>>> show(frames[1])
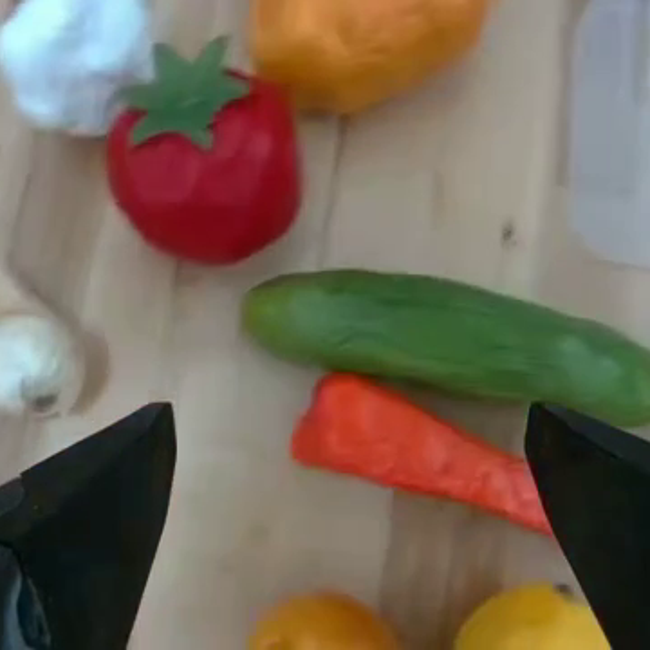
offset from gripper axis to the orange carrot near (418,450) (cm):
right 3.1, then down 5.3
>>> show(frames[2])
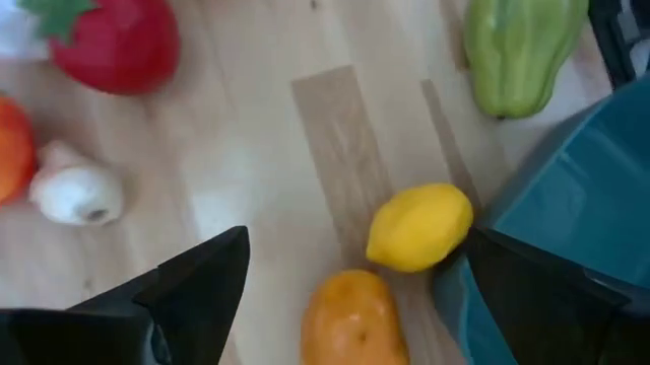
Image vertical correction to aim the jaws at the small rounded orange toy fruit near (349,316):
down
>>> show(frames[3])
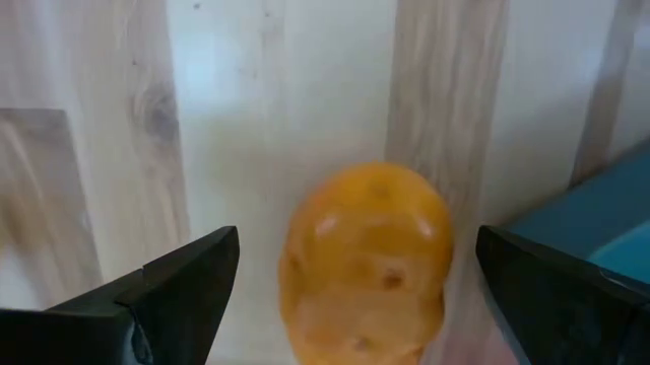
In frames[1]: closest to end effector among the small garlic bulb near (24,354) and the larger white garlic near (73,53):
small garlic bulb
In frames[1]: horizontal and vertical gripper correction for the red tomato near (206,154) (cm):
left 3.8, then up 4.6
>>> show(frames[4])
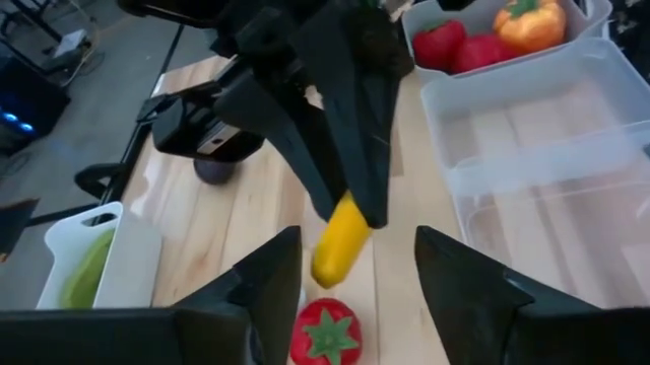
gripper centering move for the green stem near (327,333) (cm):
left 1.1, then down 15.2
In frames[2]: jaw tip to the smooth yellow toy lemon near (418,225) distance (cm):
8.8
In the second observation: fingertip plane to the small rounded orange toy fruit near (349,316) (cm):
4.3
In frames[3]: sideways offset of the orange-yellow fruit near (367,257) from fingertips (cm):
right 0.2
